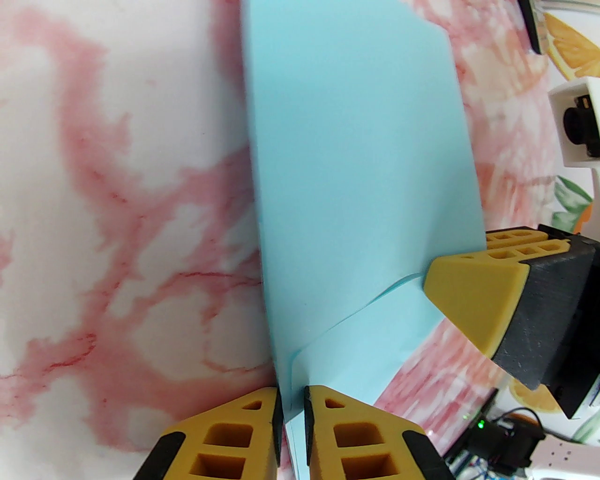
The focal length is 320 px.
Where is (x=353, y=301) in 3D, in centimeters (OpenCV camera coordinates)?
(2.0, 1.9, 10.1)

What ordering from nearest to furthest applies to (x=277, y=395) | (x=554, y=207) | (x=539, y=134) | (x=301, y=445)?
(x=277, y=395)
(x=301, y=445)
(x=539, y=134)
(x=554, y=207)

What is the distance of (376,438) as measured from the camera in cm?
6.4

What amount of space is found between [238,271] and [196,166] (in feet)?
0.09

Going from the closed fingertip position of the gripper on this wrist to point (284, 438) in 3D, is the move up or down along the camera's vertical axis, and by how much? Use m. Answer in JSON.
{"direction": "down", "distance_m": 0.027}

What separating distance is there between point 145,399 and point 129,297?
2.9cm

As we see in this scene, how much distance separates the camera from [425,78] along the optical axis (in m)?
0.10

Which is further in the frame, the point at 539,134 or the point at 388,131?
the point at 539,134

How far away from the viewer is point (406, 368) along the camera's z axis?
14.3cm

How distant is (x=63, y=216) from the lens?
0.161 feet

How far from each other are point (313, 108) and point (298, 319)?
5.8cm

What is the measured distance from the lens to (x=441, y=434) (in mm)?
253

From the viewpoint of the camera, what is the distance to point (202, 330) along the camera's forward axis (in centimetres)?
7.3

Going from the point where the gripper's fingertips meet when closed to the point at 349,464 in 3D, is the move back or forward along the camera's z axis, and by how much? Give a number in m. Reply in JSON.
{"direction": "back", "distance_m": 0.034}

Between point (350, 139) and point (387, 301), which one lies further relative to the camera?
point (387, 301)

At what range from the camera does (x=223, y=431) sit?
0.07 metres

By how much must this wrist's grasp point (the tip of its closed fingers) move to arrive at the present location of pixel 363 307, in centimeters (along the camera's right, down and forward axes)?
(3.0, -2.3, 1.3)

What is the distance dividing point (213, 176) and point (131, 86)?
27mm

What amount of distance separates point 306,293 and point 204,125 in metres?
0.05

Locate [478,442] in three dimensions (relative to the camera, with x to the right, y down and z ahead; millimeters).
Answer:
(292, 311, 342)

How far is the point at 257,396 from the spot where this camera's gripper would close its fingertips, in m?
0.01

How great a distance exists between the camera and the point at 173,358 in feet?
0.23

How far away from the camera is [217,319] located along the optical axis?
0.07 m

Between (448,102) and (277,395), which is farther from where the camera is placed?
(448,102)

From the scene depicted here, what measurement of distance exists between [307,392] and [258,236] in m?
0.05

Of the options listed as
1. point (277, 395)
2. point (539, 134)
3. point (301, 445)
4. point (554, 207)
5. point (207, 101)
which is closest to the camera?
point (207, 101)

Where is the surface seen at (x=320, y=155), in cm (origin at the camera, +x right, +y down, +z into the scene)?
(0.8, -2.3, 8.1)
